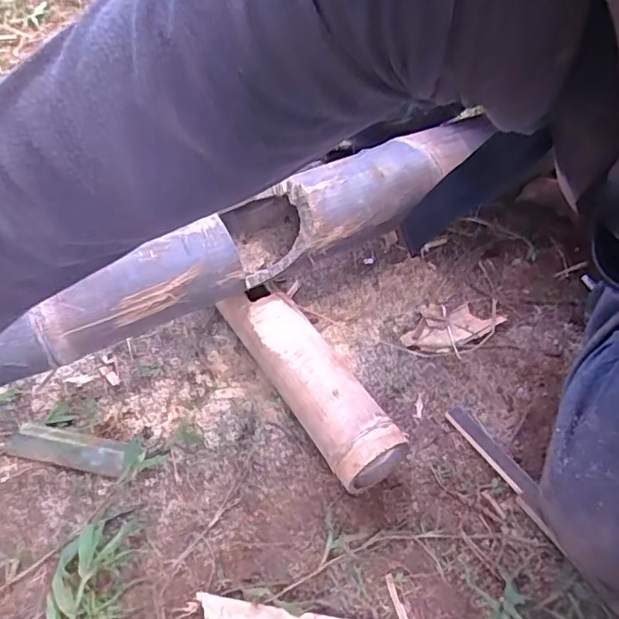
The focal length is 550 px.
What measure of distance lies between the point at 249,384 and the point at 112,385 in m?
0.151

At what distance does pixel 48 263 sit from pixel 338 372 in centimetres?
31.7

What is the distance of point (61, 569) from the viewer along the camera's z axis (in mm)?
462

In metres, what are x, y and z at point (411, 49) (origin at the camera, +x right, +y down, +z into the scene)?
(0.035, -0.090, 0.191)

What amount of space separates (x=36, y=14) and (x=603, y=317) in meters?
1.189

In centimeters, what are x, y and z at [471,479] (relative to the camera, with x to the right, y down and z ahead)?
(15.6, 16.3, 53.0)

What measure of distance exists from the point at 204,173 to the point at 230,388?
37.3cm

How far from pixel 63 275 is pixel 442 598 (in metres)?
0.394

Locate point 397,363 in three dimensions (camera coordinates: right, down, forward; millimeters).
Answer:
(98, 59, 614)

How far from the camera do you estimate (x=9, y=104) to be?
21.7 cm

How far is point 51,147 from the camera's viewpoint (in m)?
0.217

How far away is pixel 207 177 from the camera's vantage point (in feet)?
0.775

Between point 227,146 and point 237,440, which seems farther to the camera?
point 237,440

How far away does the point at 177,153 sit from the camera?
0.222m

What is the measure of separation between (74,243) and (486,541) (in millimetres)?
431

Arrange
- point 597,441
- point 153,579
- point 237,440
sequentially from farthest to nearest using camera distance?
point 237,440 > point 153,579 > point 597,441

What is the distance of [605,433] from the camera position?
425 millimetres

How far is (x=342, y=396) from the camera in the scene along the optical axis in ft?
1.647

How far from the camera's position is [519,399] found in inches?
22.97

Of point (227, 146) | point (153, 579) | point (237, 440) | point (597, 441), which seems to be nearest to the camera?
point (227, 146)

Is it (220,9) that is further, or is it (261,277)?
(261,277)

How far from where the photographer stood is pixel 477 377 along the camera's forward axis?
1.975 ft

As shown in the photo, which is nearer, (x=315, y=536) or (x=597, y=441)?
(x=597, y=441)
